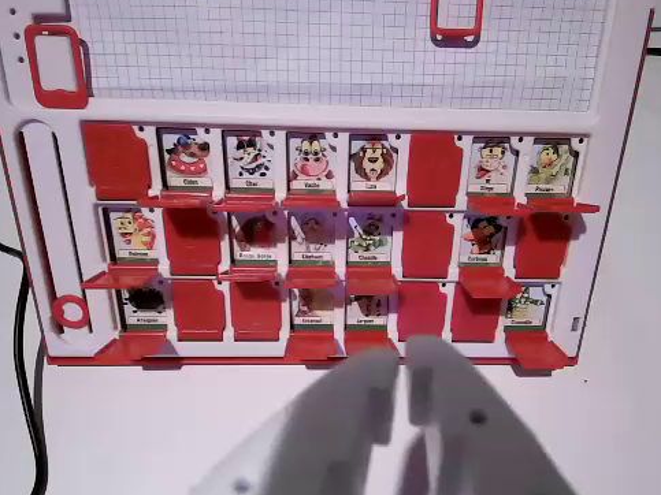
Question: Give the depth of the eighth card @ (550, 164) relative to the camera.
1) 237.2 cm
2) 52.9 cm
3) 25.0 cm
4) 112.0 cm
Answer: 3) 25.0 cm

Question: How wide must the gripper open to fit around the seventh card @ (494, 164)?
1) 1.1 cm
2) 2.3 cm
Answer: 2) 2.3 cm

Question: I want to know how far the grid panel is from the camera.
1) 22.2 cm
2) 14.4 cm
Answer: 1) 22.2 cm

